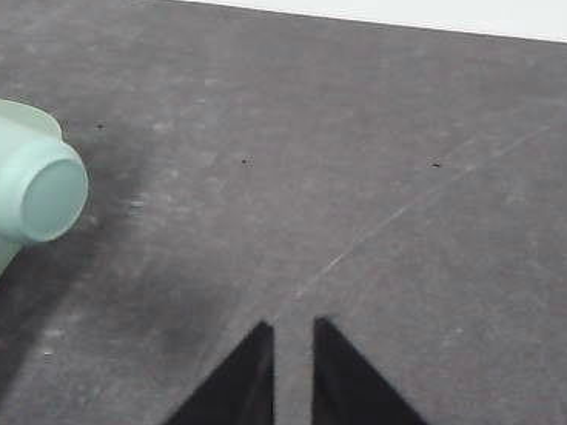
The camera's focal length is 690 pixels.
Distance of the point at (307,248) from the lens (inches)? It's about 14.6 in away.
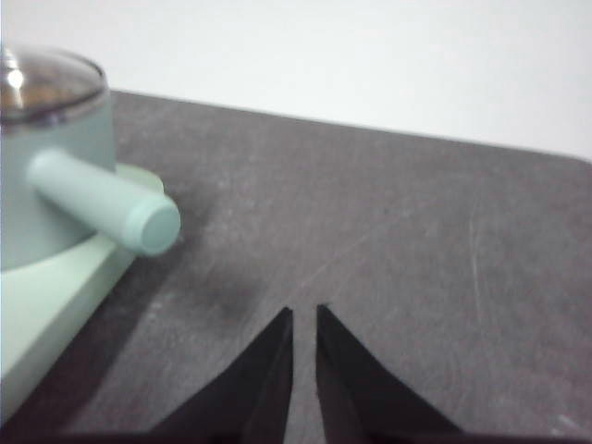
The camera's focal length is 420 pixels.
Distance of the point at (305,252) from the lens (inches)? It's about 15.0 in away.
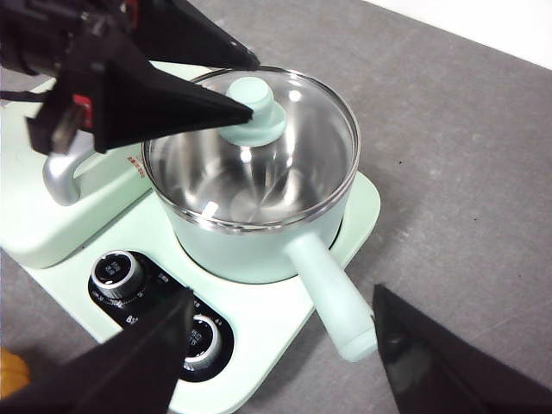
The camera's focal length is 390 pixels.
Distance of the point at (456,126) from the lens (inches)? It's about 19.6 in away.
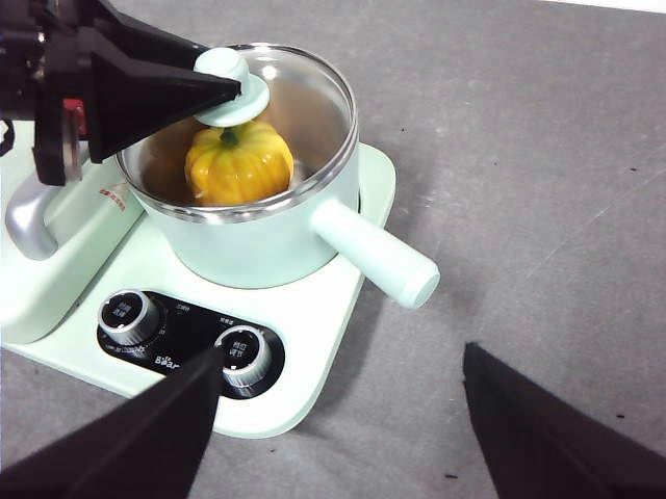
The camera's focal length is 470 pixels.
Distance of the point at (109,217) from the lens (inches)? It's about 13.8 in away.
